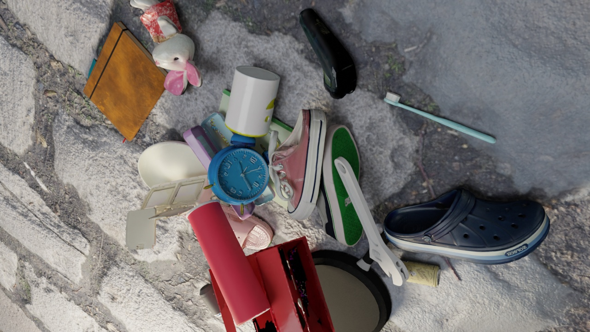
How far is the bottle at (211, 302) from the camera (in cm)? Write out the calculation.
Opposite edges: (206, 284), (217, 317)
Actual size parallel to the image plane ≈ 9.4 cm
Size in pixels = √((217 − 206)² + (317 − 284)²) = 35 px
Focal length ≈ 420 px
Depth = focal length × actual size / size in pixels = 420 × 9.4 / 35 = 112.8 cm
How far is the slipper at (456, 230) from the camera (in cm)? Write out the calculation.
Opposite edges: (390, 212), (544, 239)
Actual size parallel to the image plane ≈ 24.9 cm
Size in pixels = √((544 − 390)² + (239 − 212)²) = 156 px
Depth = focal length × actual size / size in pixels = 420 × 24.9 / 156 = 67.0 cm
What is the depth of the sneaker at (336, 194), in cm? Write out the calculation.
Opposite edges: (335, 124), (341, 243)
Actual size parallel to the image plane ≈ 21.7 cm
Size in pixels = √((341 − 335)² + (243 − 124)²) = 119 px
Depth = focal length × actual size / size in pixels = 420 × 21.7 / 119 = 76.6 cm
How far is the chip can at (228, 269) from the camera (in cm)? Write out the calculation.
Opposite edges: (202, 203), (253, 318)
Actual size parallel to the image plane ≈ 22.9 cm
Size in pixels = √((253 − 202)² + (318 − 203)²) = 126 px
Depth = focal length × actual size / size in pixels = 420 × 22.9 / 126 = 76.3 cm
